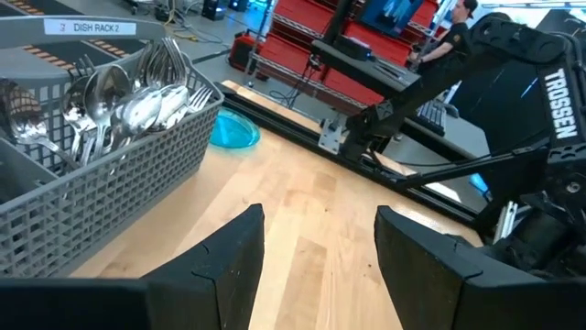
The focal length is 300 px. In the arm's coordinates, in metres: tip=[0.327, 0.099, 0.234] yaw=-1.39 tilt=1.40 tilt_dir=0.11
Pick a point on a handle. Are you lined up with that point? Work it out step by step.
Handle: at (49, 28)
Going straight down, the gripper lands: below the image
Error right in the image ≈ -0.217 m
Error up in the image ≈ 0.183 m
Image right, in the arm's axes = (cos(yaw), sin(yaw)) = (cos(-1.39), sin(-1.39)) = (0.180, -0.984)
Image up, in the arm's axes = (-sin(yaw), cos(yaw)) = (0.984, 0.180)
Move = error right × image right + error up × image up = -0.217 × (0.180, -0.984) + 0.183 × (0.984, 0.180) = (0.141, 0.246) m
Target = tip + move = (0.327, 0.099) + (0.141, 0.246) = (0.468, 0.345) m
Distance to move = √(0.141² + 0.246²) = 0.284 m
Lined up (within 0.02 m)? 0.284 ≥ 0.02, so no
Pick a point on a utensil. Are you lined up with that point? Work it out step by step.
Utensil: at (23, 111)
Going straight down, the gripper lands: below the image
Error right in the image ≈ -0.204 m
Error up in the image ≈ 0.134 m
Image right, in the arm's axes = (cos(yaw), sin(yaw)) = (cos(-1.39), sin(-1.39)) = (0.180, -0.984)
Image up, in the arm's axes = (-sin(yaw), cos(yaw)) = (0.984, 0.180)
Move = error right × image right + error up × image up = -0.204 × (0.180, -0.984) + 0.134 × (0.984, 0.180) = (0.095, 0.225) m
Target = tip + move = (0.327, 0.099) + (0.095, 0.225) = (0.422, 0.324) m
Distance to move = √(0.095² + 0.225²) = 0.244 m
Lined up (within 0.02 m)? 0.244 ≥ 0.02, so no
